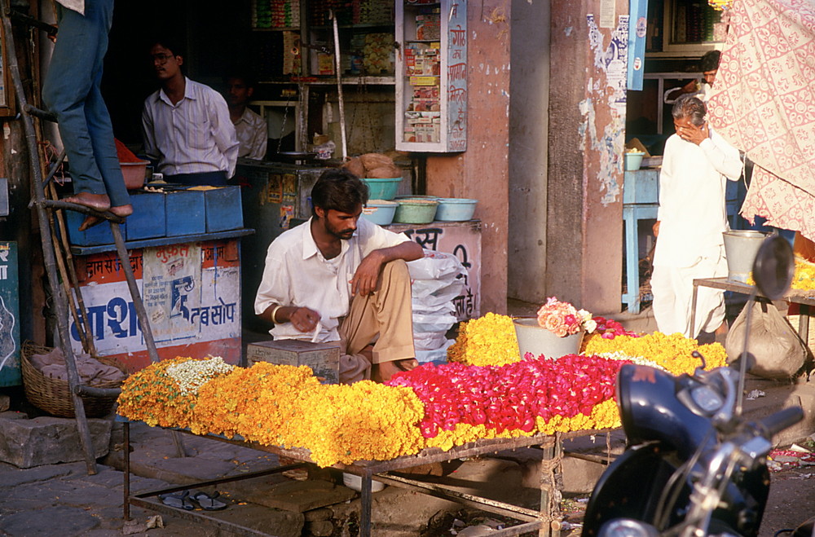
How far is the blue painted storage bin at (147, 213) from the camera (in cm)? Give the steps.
Endpoints: (145, 192), (145, 239)
True span ≈ 28.1 cm
Apparent span = 239 − 192 = 47 px
Focal length ≈ 1030 px
Depth = focal length × true span ÷ apparent span = 1030 × 28.1 ÷ 47 = 615.8 cm
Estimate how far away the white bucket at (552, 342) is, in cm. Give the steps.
Endpoints: (515, 335), (584, 336)
True span ≈ 33.1 cm
Apparent span = √((584 − 515)² + (336 − 335)²) = 69 px
Depth = focal length × true span ÷ apparent span = 1030 × 33.1 ÷ 69 = 494.1 cm
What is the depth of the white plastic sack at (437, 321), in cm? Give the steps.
Endpoints: (412, 321), (456, 321)
True span ≈ 30.1 cm
Apparent span = 456 − 412 = 44 px
Depth = focal length × true span ÷ apparent span = 1030 × 30.1 ÷ 44 = 704.6 cm
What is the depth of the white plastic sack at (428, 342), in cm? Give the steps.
Endpoints: (414, 342), (447, 340)
True span ≈ 22.6 cm
Apparent span = √((447 − 414)² + (342 − 340)²) = 33 px
Depth = focal length × true span ÷ apparent span = 1030 × 22.6 ÷ 33 = 705.4 cm
